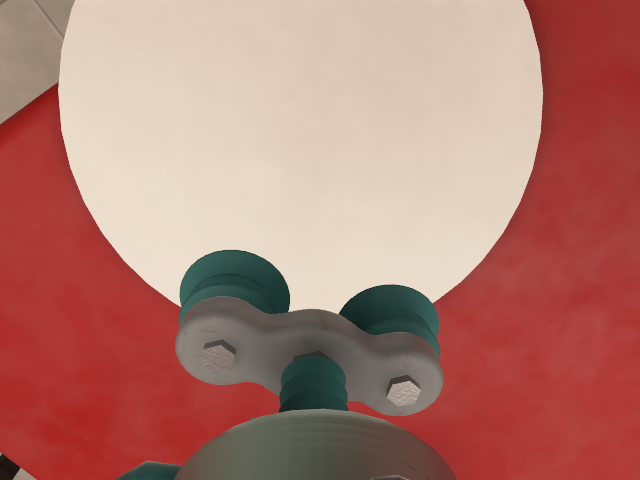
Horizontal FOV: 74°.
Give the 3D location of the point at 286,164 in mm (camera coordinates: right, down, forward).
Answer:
(-19, -43, 244)

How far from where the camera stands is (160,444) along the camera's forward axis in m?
0.36

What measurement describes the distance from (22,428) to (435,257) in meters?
0.35

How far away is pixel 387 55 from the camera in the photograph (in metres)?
0.22

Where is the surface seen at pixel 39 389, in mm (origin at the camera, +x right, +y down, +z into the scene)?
(-218, 116, 333)

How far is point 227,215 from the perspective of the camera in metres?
0.26

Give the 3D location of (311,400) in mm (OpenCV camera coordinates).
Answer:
(-2, 34, 91)

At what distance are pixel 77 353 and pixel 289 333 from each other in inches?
11.12

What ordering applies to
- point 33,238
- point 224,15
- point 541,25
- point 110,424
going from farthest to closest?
1. point 110,424
2. point 33,238
3. point 541,25
4. point 224,15

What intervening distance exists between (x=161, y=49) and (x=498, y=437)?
382 millimetres

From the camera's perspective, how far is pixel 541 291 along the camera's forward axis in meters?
0.30

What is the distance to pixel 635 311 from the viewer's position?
1.028 feet

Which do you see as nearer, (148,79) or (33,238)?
(148,79)

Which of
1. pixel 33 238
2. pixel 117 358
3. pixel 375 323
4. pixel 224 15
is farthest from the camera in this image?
pixel 117 358

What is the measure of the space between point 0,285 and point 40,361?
6.7 cm

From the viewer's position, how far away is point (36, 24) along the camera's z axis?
900mm

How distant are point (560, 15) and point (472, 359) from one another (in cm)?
23.5

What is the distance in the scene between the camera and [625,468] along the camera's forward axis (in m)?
0.38

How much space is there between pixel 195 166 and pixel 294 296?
0.337 feet

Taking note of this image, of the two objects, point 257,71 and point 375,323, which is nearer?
point 375,323

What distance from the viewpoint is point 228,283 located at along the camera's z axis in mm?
111

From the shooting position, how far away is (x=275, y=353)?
0.350 feet

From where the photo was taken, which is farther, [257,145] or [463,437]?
[463,437]
